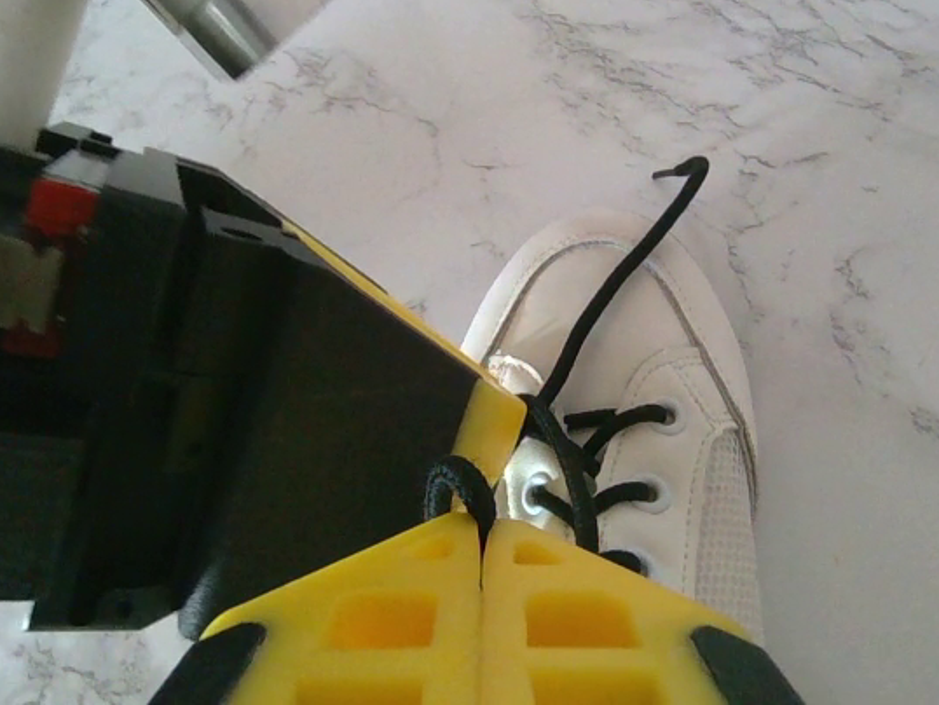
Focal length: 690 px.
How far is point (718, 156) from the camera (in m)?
0.26
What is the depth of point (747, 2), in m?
0.29
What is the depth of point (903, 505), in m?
0.18
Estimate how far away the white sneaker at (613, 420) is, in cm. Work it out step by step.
Actual size ≈ 5.3 cm
Endpoints: (526, 437), (749, 394)
Apparent size = √((749 - 526)² + (437 - 394)²) = 227 px
Distance from the camera = focal length · actual size / apparent size = 690 · 5.3 / 227 = 16.1 cm
